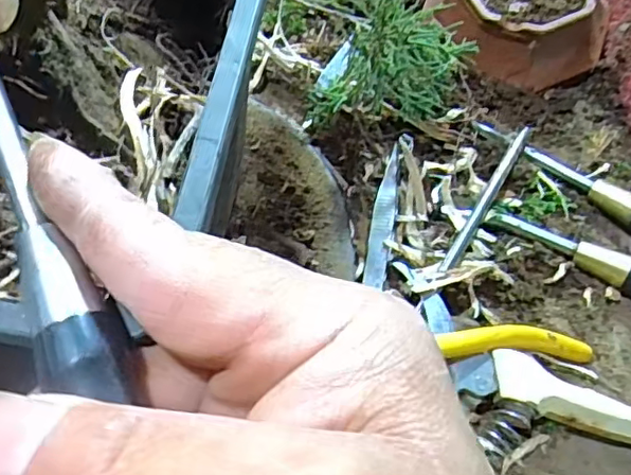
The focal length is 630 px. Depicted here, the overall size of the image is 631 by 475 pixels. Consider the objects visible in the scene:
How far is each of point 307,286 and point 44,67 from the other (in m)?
0.109

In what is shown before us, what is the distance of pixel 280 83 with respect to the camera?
362mm

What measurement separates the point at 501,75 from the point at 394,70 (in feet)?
0.204

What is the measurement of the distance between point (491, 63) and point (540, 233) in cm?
11.2

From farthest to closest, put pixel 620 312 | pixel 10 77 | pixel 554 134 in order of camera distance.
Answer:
pixel 554 134, pixel 620 312, pixel 10 77

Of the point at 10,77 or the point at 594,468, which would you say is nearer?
the point at 10,77

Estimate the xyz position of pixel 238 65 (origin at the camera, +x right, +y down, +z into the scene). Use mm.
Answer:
(-22, -49, 181)

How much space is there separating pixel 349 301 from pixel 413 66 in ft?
0.853

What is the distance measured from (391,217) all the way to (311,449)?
0.212 metres

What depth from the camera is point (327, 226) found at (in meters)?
0.291

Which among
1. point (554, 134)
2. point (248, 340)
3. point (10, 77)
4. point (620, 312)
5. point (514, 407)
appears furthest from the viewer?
point (554, 134)

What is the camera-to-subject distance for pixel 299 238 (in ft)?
0.938

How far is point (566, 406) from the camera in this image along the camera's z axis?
24.2 centimetres

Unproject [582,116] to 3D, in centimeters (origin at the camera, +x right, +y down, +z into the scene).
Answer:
(15.0, -6.8, 35.3)

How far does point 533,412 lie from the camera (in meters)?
0.244

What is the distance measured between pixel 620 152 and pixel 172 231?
0.291 metres

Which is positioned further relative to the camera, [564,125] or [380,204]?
[564,125]

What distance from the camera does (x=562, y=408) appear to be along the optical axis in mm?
243

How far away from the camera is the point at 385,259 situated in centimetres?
28.1

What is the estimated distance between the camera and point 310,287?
0.119 m

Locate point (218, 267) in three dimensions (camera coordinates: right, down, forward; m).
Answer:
(-0.018, 0.006, 0.119)

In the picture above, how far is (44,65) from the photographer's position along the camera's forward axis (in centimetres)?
17.6

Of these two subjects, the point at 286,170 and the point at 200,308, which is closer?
the point at 200,308
